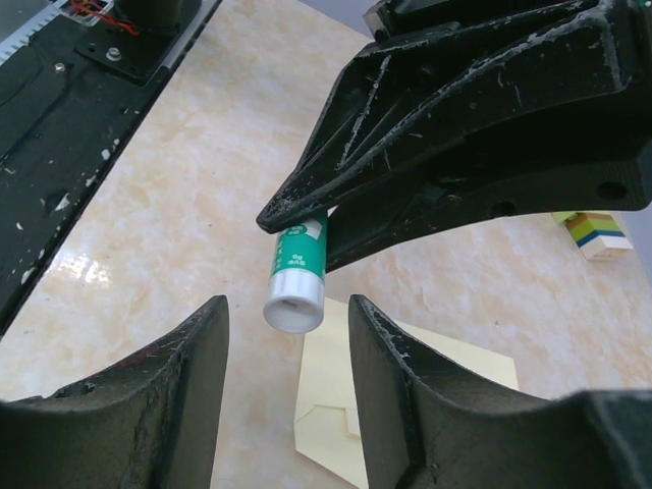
(1) Estimate the straight-line distance from the gripper tips to the glue stick at pixel 295,290. Tell me briefly.
Solution: About 1.3 cm.
(2) which way to nudge the arm for the envelope at pixel 326,408, left or right
Tell me briefly.
Solution: Confirmed: right.
(3) How much farther forward along the gripper's pointing direction is the envelope at pixel 326,408 than the fingertips? Tell me briefly.
Solution: Estimated 3.9 cm.
